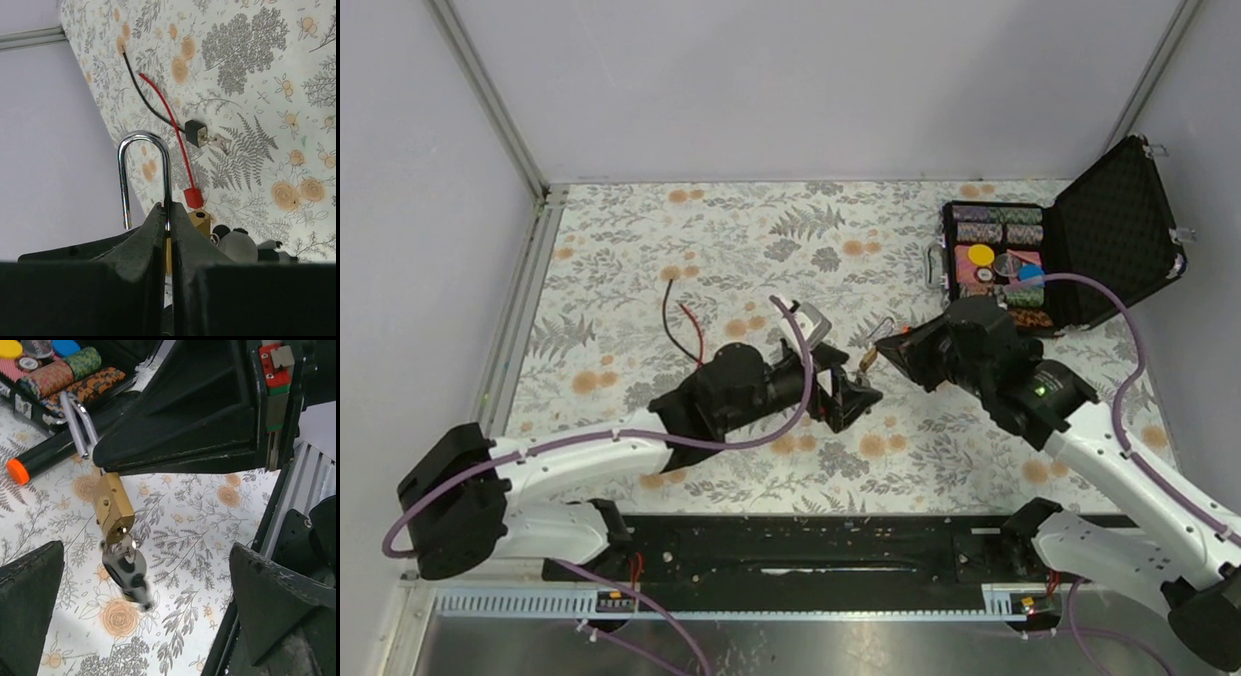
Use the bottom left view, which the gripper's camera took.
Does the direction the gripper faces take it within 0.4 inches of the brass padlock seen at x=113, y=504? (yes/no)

No

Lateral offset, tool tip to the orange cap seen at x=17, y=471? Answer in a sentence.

Taken left-right from the claw, the orange cap seen at x=17, y=471 is located 6.0 inches to the left.

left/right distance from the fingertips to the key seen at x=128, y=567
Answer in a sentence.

The side offset from the fingertips to the key seen at x=128, y=567 works out to 0.3 inches to the left.

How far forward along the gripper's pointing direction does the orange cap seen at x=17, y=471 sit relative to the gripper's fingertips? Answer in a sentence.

Ignoring sideways offset, the orange cap seen at x=17, y=471 is ahead of the fingertips along the tool axis by 7.1 inches.

